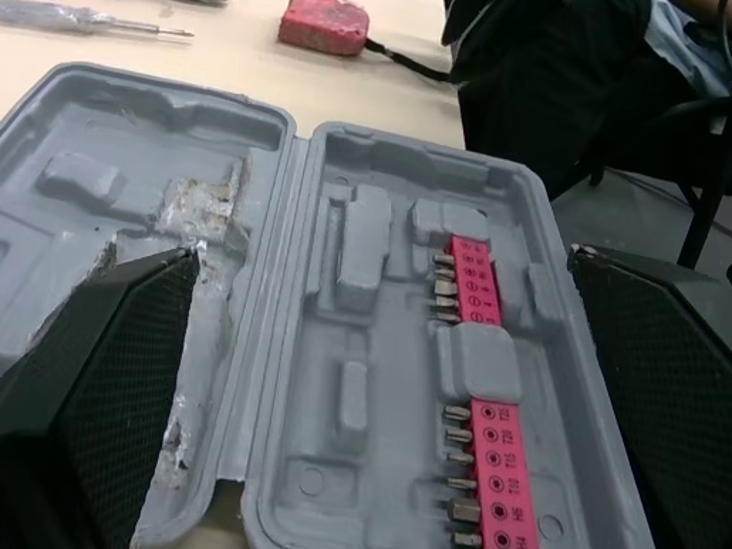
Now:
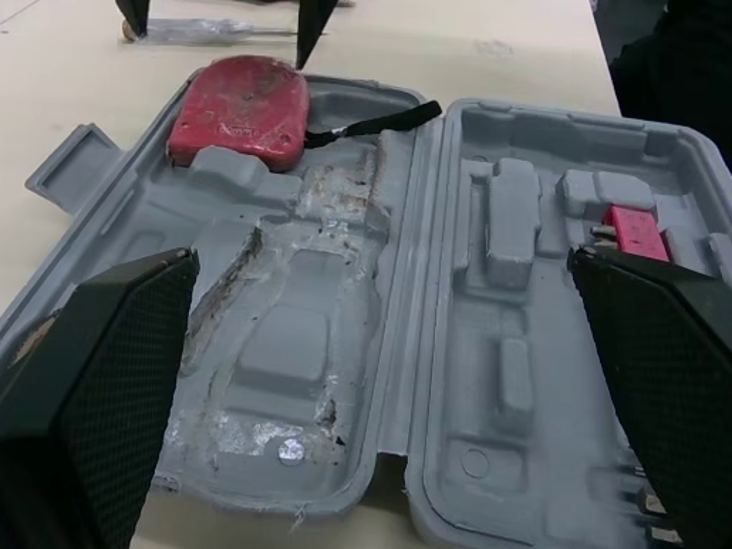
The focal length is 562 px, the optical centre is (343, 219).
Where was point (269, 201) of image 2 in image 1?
[127, 214]
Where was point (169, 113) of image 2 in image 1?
[21, 112]
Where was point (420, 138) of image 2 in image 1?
[284, 159]
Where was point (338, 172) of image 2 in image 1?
[202, 188]
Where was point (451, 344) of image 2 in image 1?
[297, 367]
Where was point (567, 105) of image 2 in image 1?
[426, 132]
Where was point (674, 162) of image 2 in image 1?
[510, 196]
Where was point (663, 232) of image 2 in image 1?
[492, 262]
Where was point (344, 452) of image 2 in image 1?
[186, 477]
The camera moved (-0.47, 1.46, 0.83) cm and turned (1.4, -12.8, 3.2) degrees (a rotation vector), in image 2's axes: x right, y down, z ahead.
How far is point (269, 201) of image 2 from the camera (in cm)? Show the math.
Same point in image 1: (127, 214)
Lens distortion: small
Without the rotation = (127, 214) rotated by (-1.4, 12.8, -3.2) degrees = (262, 236)
Parallax in y = 236 - 201 = 35 px
Pixels from centre = 236 - 219 = 17 px
Depth = (focal length * move down - pixels from centre * move ahead) / parallax = (562 * 1.46 - 17 * 0.83) / 35 = (820.52 - 14.11) / 35 = 806.41 / 35 = 23.0 cm
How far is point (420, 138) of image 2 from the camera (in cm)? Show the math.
Same point in image 1: (284, 159)
Lens distortion: small
Without the rotation = (284, 159) rotated by (-1.4, 12.8, -3.2) degrees = (407, 173)
Parallax in y = 173 - 138 = 35 px
Pixels from centre = 173 - 219 = -46 px
Depth = (focal length * move down - pixels from centre * move ahead) / parallax = (562 * 1.46 - (-46) * 0.83) / 35 = (820.52 - (-38.18)) / 35 = 858.7 / 35 = 24.5 cm
